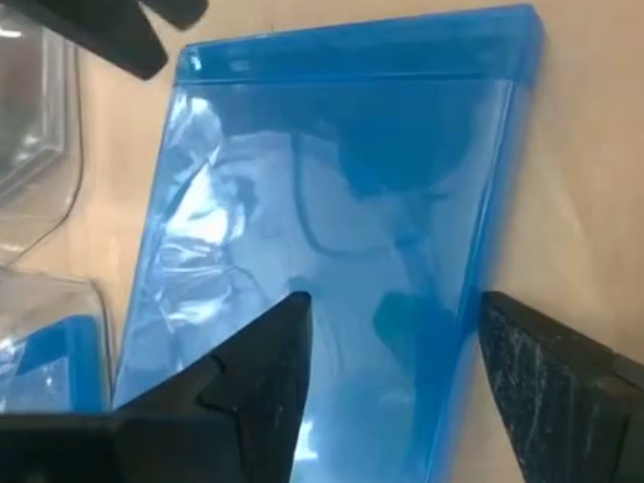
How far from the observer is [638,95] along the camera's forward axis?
0.095 metres

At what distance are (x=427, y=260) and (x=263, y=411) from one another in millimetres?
60

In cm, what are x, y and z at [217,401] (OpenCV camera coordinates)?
(-1.4, 2.1, 6.4)

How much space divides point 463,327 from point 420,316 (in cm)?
1.1

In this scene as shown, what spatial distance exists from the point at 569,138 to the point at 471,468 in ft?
0.259

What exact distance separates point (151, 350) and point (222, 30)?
0.423 ft

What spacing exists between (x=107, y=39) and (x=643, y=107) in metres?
0.143

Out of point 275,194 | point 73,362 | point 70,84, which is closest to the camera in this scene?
point 275,194

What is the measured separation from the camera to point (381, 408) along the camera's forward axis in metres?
0.122

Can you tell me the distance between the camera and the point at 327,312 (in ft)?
0.447

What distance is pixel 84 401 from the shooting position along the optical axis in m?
0.201

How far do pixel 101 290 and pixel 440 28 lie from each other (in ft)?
0.645

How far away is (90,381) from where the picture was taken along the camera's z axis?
205 millimetres

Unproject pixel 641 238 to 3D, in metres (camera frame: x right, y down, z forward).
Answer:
(0.064, -0.001, 0.092)

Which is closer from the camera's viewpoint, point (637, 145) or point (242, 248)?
point (637, 145)

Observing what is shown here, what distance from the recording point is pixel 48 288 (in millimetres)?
245

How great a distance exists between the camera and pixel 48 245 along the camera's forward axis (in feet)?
0.944

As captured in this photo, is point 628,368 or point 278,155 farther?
point 278,155

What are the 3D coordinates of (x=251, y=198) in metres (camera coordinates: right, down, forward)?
(-0.023, -0.014, 0.159)

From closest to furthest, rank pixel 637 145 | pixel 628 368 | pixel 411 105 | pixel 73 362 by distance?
pixel 628 368 < pixel 637 145 < pixel 411 105 < pixel 73 362

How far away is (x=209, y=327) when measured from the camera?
0.545 ft

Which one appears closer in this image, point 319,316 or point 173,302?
point 319,316

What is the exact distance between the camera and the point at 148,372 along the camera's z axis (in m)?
0.183
